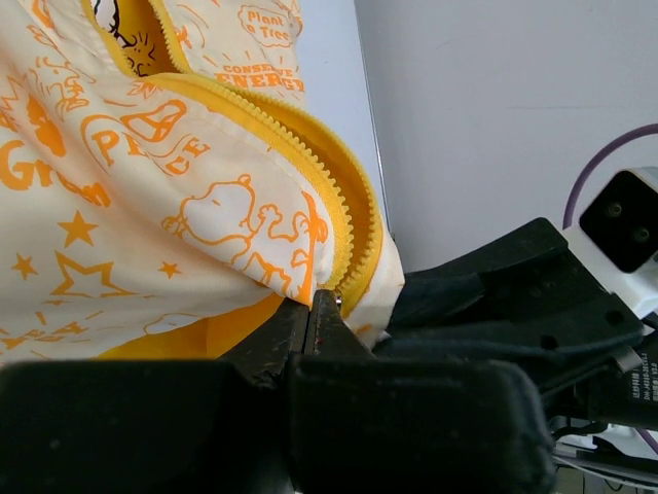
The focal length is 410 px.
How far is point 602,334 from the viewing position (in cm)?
17.1

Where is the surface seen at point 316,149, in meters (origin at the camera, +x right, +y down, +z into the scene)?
(-0.005, -0.038, 0.154)

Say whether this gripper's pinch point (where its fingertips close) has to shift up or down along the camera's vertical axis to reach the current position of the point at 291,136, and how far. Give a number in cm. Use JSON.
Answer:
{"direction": "up", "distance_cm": 5.7}

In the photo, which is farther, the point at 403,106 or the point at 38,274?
the point at 403,106

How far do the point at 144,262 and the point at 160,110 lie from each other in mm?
55

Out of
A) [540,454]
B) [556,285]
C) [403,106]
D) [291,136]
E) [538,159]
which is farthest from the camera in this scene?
[403,106]

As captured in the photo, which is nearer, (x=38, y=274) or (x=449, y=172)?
(x=38, y=274)

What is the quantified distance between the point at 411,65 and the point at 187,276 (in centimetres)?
67.9

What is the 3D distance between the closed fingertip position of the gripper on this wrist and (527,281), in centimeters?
12.0

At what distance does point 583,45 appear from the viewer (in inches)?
21.68

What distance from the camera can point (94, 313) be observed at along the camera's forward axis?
13.2cm

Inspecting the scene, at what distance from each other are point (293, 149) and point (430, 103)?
618 millimetres

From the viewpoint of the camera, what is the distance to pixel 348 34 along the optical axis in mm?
618

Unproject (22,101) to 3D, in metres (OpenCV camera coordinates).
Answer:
(-0.096, -0.047, 0.125)

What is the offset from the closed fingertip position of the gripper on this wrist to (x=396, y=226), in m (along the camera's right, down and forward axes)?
(0.134, -0.062, 0.619)

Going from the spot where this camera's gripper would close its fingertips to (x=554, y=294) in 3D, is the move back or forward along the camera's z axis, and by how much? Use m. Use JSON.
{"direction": "forward", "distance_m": 0.047}

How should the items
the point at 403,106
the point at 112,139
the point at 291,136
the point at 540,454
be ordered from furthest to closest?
1. the point at 403,106
2. the point at 291,136
3. the point at 112,139
4. the point at 540,454

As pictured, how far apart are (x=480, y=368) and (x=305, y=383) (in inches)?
0.60

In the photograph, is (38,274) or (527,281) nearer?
(38,274)

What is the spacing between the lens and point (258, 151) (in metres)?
0.13

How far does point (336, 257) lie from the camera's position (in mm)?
141

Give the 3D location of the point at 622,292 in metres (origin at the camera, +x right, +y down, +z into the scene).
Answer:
(0.142, 0.020, 0.193)

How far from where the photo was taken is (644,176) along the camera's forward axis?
7.77 inches

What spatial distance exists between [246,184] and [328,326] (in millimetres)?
54

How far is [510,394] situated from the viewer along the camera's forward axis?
3.3 centimetres

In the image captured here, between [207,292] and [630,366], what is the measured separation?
0.633 ft

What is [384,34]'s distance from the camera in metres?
0.71
